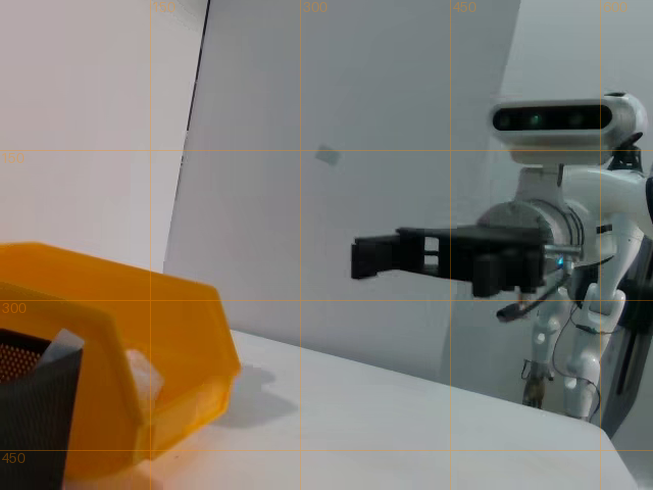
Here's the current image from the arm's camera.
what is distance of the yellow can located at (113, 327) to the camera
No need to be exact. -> The camera sees the yellow can located at (113, 327) at a depth of 37 centimetres.
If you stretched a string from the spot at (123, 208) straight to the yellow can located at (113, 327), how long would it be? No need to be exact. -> Taking depth into account, the spot at (123, 208) and the yellow can located at (113, 327) are 39 centimetres apart.
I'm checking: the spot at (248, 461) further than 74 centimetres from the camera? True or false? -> false
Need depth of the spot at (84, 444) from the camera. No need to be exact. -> The spot at (84, 444) is at a depth of 39 centimetres.
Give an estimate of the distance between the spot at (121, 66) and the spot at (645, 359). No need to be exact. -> distance from the spot at (121, 66) to the spot at (645, 359) is roughly 176 centimetres
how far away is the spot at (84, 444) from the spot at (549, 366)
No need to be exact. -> The straight-line distance between the spot at (549, 366) and the spot at (84, 444) is 208 centimetres.
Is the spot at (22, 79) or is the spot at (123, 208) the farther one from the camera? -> Of the spot at (22, 79) and the spot at (123, 208), the one farther from the camera is the spot at (123, 208).
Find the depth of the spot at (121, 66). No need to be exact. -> The range from the camera to the spot at (121, 66) is 68 centimetres.
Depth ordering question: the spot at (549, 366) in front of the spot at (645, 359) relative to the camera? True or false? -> false
